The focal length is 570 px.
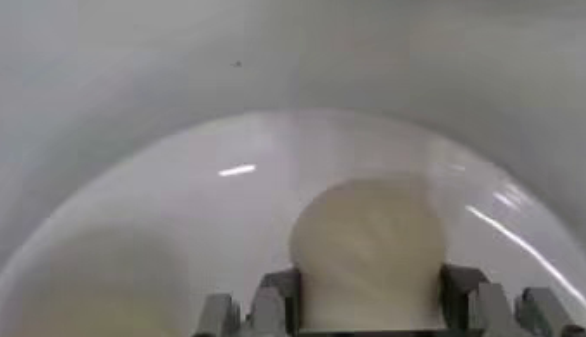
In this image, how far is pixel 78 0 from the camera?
0.31m

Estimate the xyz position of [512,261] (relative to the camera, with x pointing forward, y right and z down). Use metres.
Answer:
(0.270, 0.108, 0.046)

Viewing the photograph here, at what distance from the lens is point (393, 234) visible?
22.8 centimetres

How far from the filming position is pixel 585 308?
26.2 cm

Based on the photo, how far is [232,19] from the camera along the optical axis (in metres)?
0.30

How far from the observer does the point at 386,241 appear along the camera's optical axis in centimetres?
22.7

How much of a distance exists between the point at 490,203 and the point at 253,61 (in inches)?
5.54

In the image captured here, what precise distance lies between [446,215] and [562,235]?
57 millimetres

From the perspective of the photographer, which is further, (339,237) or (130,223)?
(130,223)

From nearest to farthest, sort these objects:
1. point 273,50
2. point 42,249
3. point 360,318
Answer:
1. point 360,318
2. point 42,249
3. point 273,50

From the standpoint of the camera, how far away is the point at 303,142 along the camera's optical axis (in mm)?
272

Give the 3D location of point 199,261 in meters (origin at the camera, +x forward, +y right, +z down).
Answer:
(0.279, -0.043, 0.044)

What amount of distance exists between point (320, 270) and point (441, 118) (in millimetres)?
117

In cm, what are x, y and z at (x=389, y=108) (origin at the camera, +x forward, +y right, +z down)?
(29.7, 5.2, -3.2)

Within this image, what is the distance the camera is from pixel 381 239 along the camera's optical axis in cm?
22.8

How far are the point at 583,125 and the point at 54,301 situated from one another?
27.7cm

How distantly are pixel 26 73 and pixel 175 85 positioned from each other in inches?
2.91

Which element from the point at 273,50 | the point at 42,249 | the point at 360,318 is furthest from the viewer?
the point at 273,50

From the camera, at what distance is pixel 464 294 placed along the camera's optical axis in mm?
204

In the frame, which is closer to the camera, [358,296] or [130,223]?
[358,296]

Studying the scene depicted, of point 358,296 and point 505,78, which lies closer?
point 358,296

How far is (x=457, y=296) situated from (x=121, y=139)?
18.3cm

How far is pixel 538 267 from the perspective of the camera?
0.27 m
